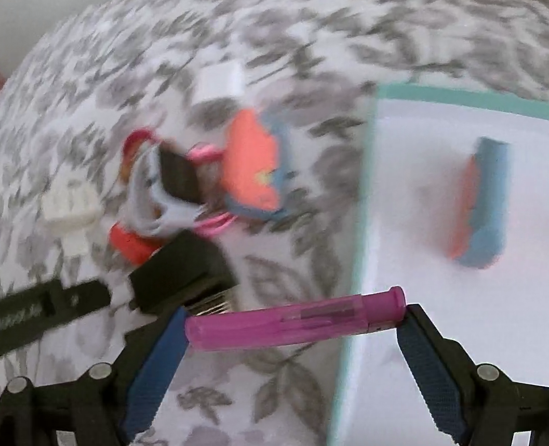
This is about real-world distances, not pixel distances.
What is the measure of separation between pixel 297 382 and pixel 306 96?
0.20 metres

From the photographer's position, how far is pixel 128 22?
0.39 meters

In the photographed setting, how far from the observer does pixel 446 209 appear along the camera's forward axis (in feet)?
0.56

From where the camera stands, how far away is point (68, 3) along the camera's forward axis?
0.53m

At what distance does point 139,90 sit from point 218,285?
23.7 cm

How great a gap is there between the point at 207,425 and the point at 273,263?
10.9 centimetres

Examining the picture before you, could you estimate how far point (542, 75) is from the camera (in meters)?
0.18

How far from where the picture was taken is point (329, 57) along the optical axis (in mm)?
239

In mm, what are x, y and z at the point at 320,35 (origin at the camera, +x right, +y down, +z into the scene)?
(40, -170, 253)

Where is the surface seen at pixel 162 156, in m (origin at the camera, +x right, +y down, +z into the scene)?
(-0.060, -0.035, 0.162)

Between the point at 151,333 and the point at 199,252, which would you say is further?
the point at 199,252

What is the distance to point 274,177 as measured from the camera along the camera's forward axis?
19.1 cm

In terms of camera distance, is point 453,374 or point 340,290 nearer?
point 453,374

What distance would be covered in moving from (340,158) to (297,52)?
119mm

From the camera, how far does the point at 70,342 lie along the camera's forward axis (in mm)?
204

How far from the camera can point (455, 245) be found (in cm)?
15.4

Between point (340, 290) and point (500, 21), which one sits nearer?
point (340, 290)
